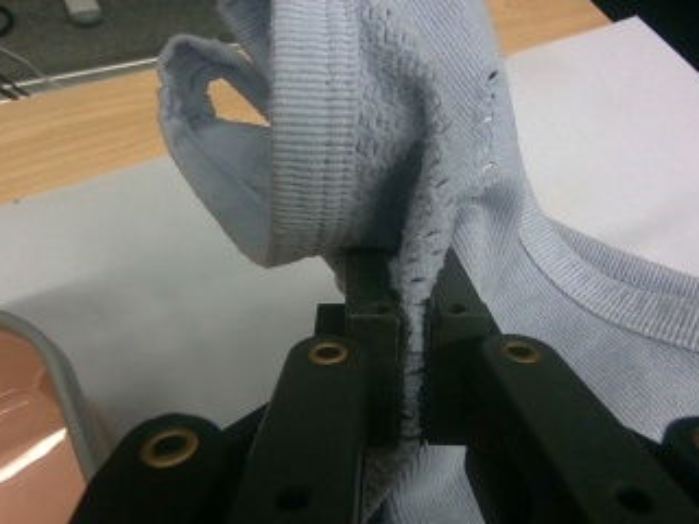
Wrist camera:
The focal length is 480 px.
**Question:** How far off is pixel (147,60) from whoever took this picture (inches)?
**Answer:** 45

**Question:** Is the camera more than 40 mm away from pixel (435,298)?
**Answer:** Yes

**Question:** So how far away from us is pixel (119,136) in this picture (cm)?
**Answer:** 33

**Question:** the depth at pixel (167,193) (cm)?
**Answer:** 30

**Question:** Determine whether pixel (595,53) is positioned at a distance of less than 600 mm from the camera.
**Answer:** Yes

